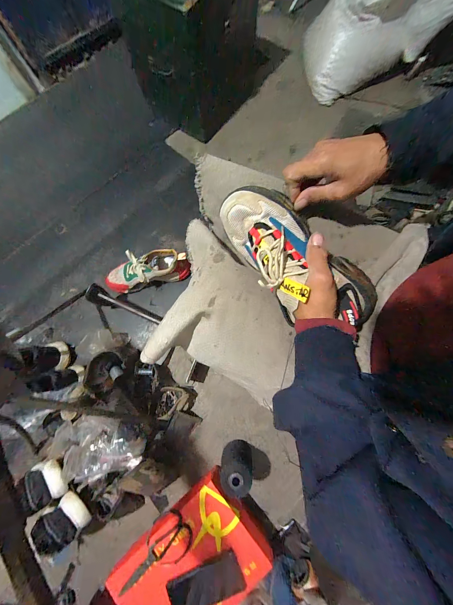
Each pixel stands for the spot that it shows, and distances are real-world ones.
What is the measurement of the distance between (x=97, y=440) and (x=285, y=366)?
0.56 meters

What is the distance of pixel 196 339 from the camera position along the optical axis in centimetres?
41.0

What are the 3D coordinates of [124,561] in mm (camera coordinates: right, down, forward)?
(-234, 598, 553)

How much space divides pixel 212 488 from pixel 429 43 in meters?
1.49

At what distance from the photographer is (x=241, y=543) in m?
0.54

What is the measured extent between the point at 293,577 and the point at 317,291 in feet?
2.39

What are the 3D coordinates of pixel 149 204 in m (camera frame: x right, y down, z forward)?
(-0.299, -0.382, 0.936)

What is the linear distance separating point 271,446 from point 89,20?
1699 mm

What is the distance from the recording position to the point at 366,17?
743 mm

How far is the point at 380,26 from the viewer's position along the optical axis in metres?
0.75

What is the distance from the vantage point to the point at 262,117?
0.99 meters

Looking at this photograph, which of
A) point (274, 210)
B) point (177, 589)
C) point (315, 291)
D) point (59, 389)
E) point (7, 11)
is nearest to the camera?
point (315, 291)

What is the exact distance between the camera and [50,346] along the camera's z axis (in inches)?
29.03

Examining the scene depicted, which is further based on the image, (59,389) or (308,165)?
(59,389)

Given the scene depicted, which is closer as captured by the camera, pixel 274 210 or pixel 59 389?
pixel 274 210

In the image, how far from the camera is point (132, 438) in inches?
24.36

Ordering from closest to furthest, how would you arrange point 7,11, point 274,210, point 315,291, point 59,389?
point 315,291 < point 274,210 < point 59,389 < point 7,11

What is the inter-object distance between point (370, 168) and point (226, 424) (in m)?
0.70

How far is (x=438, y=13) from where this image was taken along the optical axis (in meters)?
0.69

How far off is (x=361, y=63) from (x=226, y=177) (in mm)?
909

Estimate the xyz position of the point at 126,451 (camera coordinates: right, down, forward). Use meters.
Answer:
(-0.248, 0.368, 0.592)

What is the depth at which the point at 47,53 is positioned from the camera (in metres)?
1.00

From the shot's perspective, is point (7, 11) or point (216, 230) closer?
point (216, 230)
